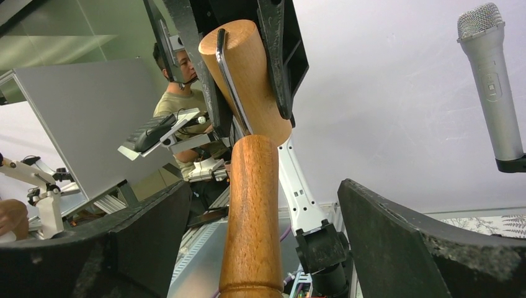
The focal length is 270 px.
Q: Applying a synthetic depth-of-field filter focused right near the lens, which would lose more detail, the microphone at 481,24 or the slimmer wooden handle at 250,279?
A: the microphone
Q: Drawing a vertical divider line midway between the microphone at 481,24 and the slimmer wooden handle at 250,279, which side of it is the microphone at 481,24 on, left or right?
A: right
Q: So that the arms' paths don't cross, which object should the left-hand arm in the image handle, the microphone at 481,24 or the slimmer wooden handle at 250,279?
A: the slimmer wooden handle
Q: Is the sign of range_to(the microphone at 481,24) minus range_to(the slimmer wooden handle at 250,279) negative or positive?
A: positive
